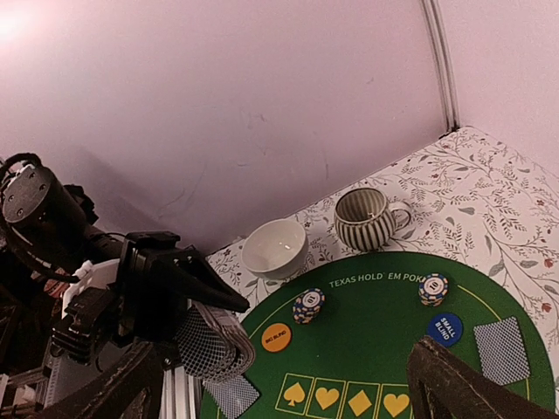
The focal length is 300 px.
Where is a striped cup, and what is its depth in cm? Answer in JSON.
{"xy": [362, 231], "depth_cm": 43.9}
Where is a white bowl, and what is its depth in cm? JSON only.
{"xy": [276, 248], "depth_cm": 53.6}
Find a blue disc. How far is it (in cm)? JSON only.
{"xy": [445, 329], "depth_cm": 32.1}
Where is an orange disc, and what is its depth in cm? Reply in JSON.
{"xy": [276, 336], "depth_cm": 42.5}
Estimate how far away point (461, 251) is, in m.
0.398
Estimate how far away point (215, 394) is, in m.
0.379
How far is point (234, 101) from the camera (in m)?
0.551
